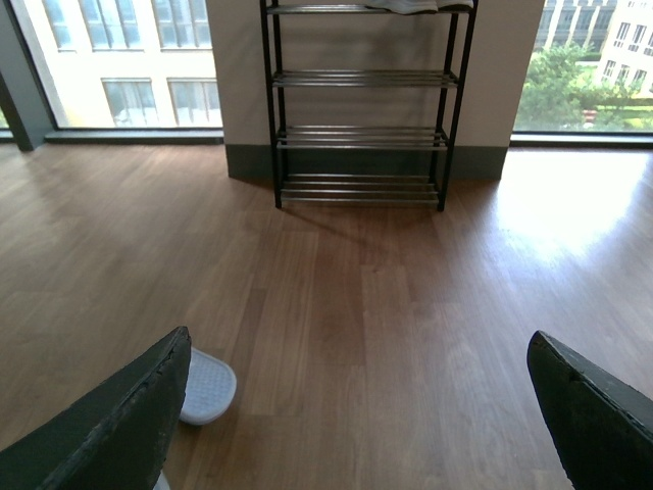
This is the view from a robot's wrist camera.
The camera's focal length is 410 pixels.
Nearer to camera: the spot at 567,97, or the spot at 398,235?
spot at 398,235

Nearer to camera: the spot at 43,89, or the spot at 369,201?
spot at 369,201

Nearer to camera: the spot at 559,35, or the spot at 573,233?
spot at 573,233

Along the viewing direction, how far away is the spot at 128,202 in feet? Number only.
4.1

